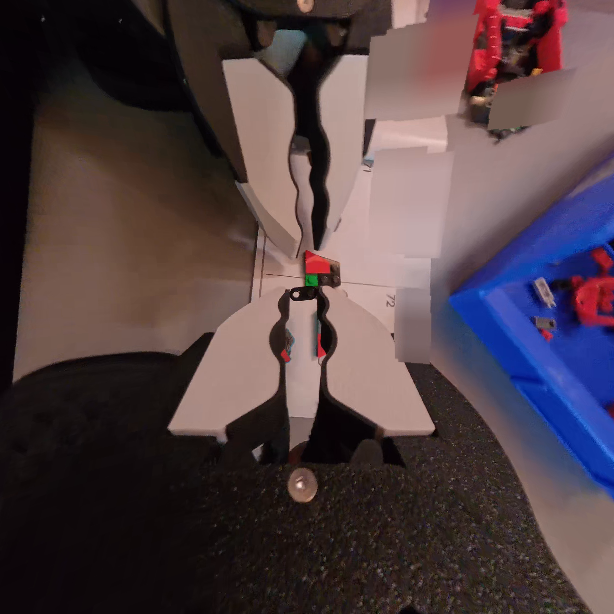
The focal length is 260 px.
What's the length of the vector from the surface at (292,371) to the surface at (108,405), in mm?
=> 105 millimetres
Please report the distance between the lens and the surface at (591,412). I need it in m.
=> 0.135 metres
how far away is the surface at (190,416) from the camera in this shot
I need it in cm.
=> 6.6 centimetres
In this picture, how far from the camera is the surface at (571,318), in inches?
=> 7.7 inches
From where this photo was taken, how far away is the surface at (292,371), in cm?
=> 17.2 centimetres
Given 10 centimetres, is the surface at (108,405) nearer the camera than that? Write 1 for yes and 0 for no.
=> 0
